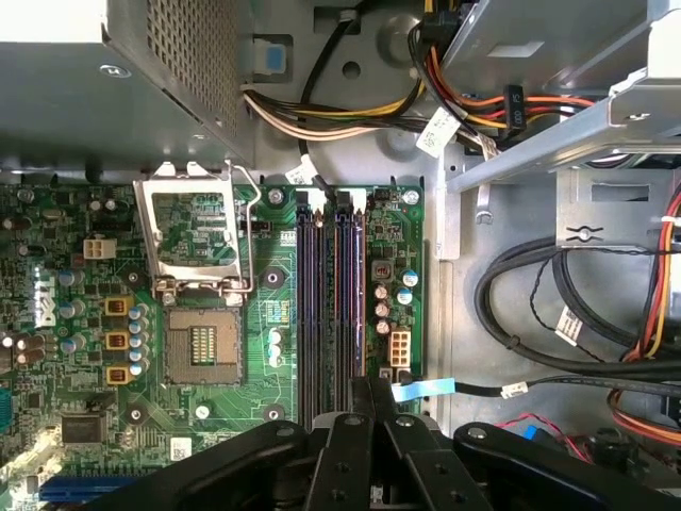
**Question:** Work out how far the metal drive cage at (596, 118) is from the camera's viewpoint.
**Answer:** About 3.8 in

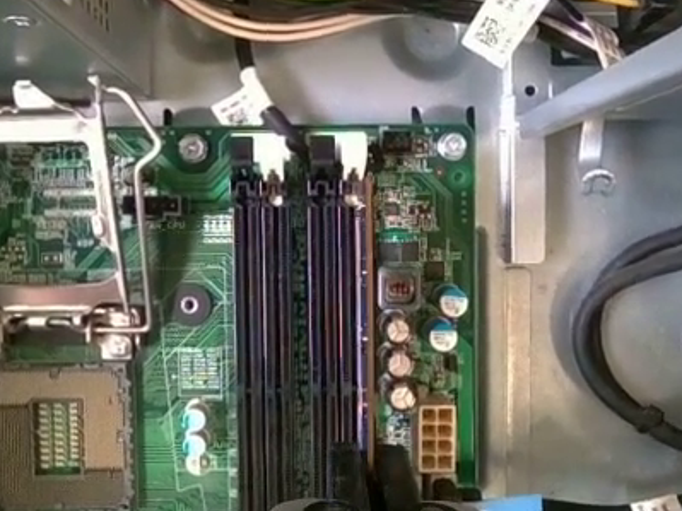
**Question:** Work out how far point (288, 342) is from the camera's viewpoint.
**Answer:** About 7.3 in

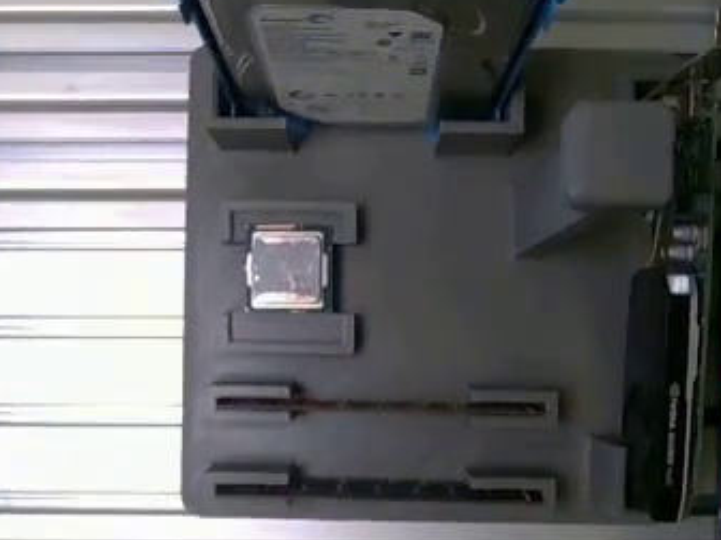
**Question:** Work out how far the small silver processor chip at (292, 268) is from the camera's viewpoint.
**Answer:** About 14.0 in

